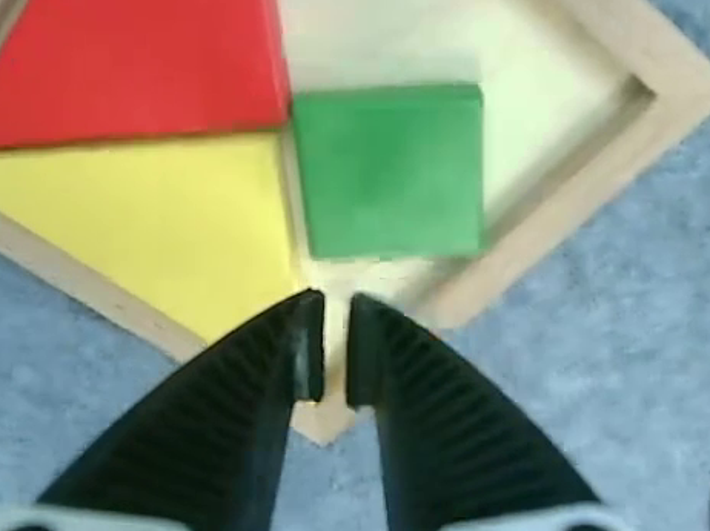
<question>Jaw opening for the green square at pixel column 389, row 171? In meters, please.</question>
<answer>0.035 m</answer>
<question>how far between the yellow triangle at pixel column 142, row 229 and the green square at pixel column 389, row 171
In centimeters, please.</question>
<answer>5.2 cm</answer>
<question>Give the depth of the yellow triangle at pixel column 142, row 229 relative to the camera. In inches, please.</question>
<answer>5.5 in</answer>
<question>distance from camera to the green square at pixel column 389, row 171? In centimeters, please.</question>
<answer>13.2 cm</answer>
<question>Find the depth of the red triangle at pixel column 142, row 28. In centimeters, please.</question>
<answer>12.2 cm</answer>
